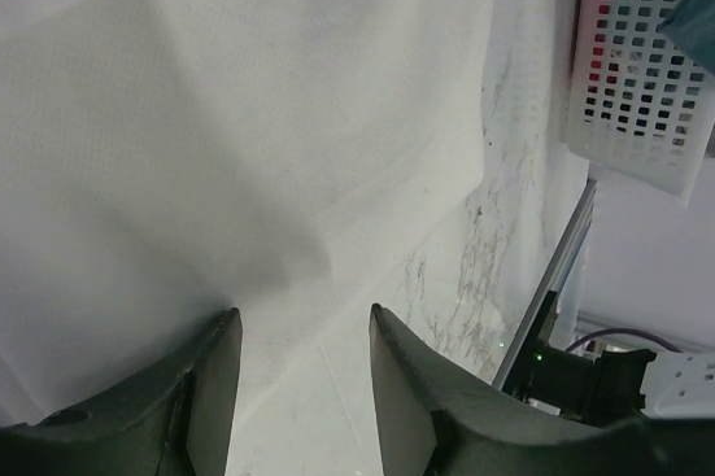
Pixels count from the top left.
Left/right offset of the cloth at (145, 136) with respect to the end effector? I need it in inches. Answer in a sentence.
To be in line with the cloth at (145, 136), the fingertips should slide 1.4 inches left.
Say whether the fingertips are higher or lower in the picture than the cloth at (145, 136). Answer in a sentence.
The fingertips are lower in the picture.
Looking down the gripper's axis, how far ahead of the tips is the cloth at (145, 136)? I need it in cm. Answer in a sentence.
The gripper's remaining advance to be level with the cloth at (145, 136) is 1.5 centimetres.
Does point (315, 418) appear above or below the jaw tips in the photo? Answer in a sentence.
Point (315, 418) appears below the jaw tips in the photo.
